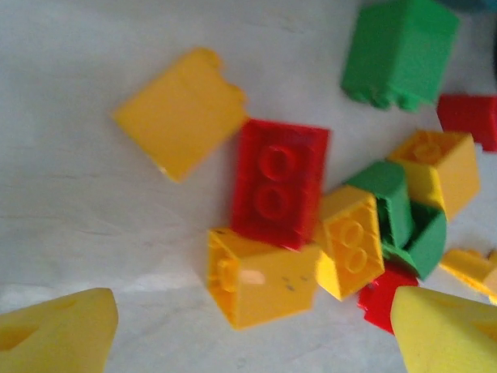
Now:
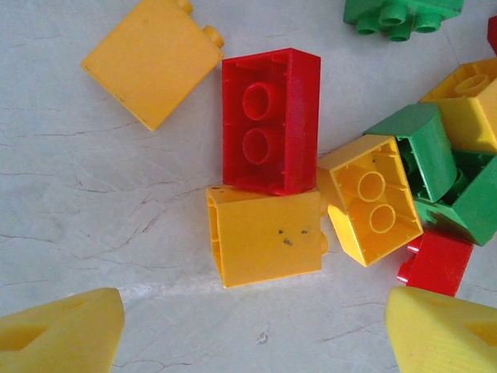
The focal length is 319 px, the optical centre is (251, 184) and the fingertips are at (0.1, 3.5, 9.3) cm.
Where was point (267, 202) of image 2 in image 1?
[278, 255]
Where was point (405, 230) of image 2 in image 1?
[372, 270]
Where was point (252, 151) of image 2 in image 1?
[266, 206]
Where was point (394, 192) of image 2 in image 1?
[368, 239]
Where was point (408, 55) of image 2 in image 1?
[382, 119]
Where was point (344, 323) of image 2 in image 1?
[309, 343]
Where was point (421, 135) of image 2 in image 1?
[395, 196]
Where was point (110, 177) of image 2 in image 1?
[118, 220]
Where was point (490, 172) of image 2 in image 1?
[435, 224]
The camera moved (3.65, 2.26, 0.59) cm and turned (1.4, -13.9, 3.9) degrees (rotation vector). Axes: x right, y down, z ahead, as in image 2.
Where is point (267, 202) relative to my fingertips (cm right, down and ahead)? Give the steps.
In image 1: (278, 255)
Lens distortion: small
With the camera's turn undone = (278, 255) rotated by (-1.4, 13.9, -3.9) degrees = (365, 262)
Parallax in x = 365 − 267 = 98 px
Pixels from centre = 365 − 251 = 114 px
Depth = (focal length × move right − pixels from centre × move ahead) ÷ parallax = (319 × 3.65 − 114 × 0.59) ÷ 98 = (1164.35 − 67.26) ÷ 98 = 1097.09 ÷ 98 = 11.2 cm
Right of the camera = (x − centre x) × depth ÷ focal length = (267 − 251) × 11.2 ÷ 319 = 0.6 cm
Down from the camera = (y − centre y) × depth ÷ focal length = (202 − 184) × 11.2 ÷ 319 = 0.6 cm
From the fingertips = (right, down, depth) − fingertips = (0.6, 0.6, 11.2) − (0.1, 3.5, 9.3) = (0.5, -2.9, 1.9) cm
Would the fingertips close on that exact spot? no
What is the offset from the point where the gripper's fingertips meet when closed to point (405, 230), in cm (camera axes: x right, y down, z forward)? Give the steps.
In image 1: (372, 270)
Lens distortion: small
With the camera's turn undone = (372, 270) rotated by (-1.4, 13.9, -3.9) degrees = (480, 279)
Parallax in x = 480 − 405 = 75 px
Pixels from centre = 480 − 251 = 229 px
Depth = (focal length × move right − pixels from centre × move ahead) ÷ parallax = (319 × 3.65 − 229 × 0.59) ÷ 75 = (1164.35 − 135.11) ÷ 75 = 1029.24 ÷ 75 = 13.7 cm
Right of the camera = (x − centre x) × depth ÷ focal length = (405 − 251) × 13.7 ÷ 319 = 6.6 cm
Down from the camera = (y − centre y) × depth ÷ focal length = (230 − 184) × 13.7 ÷ 319 = 2.0 cm
From the fingertips = (right, down, depth) − fingertips = (6.6, 2.0, 13.7) − (0.1, 3.5, 9.3) = (6.5, -1.5, 4.4) cm
Would the fingertips close on that exact spot? no
